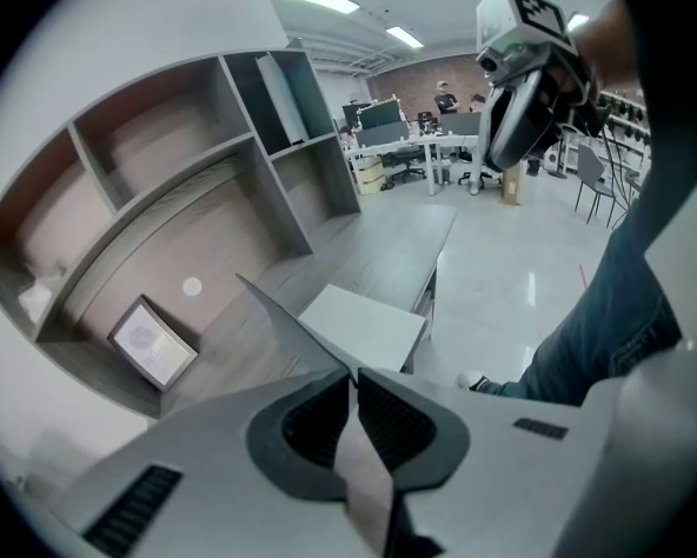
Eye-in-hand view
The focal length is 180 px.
Input: Where along the depth axis is the spot at (397,184), counting from the camera in centimeters?
Output: 291.8 cm.
Input: Say which is more distant from the camera: the spot at (306,172) or the spot at (484,185).
Output: The spot at (484,185).
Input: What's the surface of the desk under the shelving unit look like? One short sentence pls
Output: It has a grey wood-grain look.
Input: Which is closest to the camera between the white page seen at (367,326) and the spot at (246,261)?
Output: The white page seen at (367,326).
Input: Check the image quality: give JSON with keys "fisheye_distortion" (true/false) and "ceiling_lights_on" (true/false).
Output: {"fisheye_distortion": true, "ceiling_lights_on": true}
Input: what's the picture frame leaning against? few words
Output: the back panel of the shelving unit
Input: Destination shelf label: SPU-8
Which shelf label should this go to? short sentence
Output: It should go to the shelf labelled SPU-8.
